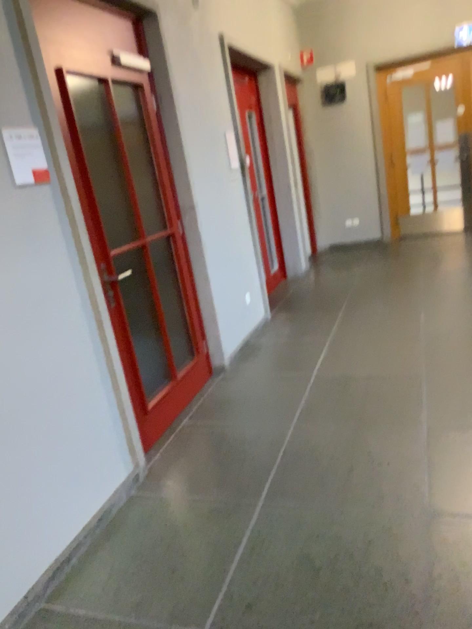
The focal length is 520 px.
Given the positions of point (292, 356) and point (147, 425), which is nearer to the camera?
point (147, 425)

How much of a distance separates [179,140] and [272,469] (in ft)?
6.99

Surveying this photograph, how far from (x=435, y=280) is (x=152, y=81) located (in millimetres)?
3089

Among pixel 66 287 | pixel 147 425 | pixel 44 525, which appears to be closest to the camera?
pixel 44 525

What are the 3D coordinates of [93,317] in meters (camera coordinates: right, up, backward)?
(-0.65, -0.04, -2.38)

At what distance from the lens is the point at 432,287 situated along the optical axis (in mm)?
4625

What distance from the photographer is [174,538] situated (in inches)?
82.9

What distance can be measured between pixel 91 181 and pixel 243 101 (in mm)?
2947

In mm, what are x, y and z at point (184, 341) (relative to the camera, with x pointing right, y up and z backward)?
(-349, -235, -3592)

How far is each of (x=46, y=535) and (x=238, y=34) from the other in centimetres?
442

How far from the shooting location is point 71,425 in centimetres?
219

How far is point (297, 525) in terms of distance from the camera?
81.0 inches

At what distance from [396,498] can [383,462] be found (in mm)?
253

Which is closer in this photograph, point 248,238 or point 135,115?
point 135,115

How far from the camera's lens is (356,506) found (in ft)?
6.91

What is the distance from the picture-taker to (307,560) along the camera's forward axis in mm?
1876

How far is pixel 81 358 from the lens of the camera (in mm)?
2281

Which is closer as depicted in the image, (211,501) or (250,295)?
(211,501)

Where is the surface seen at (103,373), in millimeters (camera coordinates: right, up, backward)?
(-617, -309, -2438)

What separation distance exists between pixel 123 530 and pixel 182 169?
86.6 inches

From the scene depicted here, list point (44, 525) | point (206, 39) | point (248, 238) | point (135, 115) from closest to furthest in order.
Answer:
point (44, 525) → point (135, 115) → point (206, 39) → point (248, 238)

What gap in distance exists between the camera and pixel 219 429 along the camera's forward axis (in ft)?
9.50

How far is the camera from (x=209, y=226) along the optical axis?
374cm
